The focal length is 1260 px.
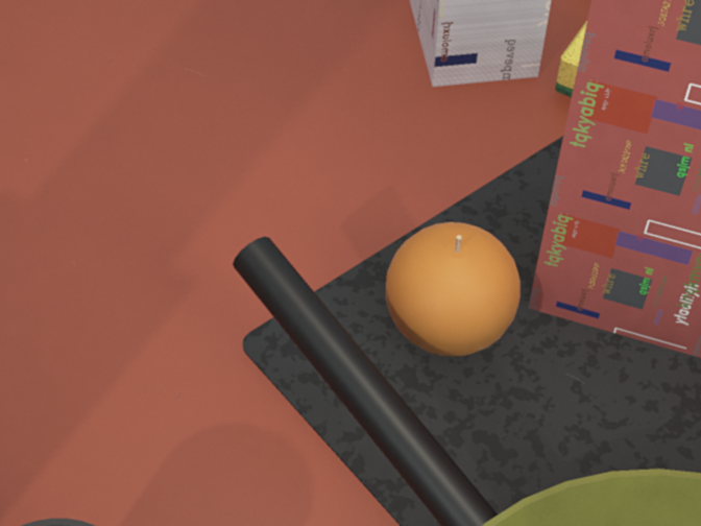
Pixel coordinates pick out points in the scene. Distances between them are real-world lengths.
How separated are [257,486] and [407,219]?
18.0 cm

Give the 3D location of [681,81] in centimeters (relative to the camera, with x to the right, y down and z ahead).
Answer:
(13.4, -7.3, 50.9)

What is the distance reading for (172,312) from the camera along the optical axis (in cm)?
65.4

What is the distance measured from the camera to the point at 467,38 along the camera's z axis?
2.398ft

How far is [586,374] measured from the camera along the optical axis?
2.071 ft

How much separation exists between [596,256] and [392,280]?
0.099 m

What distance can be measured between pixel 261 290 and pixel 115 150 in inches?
7.43

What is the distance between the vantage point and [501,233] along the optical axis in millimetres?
687

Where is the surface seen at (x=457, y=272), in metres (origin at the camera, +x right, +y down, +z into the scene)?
(0.050, 0.005, 0.594)

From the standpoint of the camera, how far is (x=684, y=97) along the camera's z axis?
0.514 meters

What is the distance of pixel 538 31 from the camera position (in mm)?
735

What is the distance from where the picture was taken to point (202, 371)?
0.632 m

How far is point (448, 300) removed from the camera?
59.2cm

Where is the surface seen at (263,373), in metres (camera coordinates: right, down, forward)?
(-0.043, 0.055, 0.631)

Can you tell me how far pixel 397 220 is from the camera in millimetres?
694
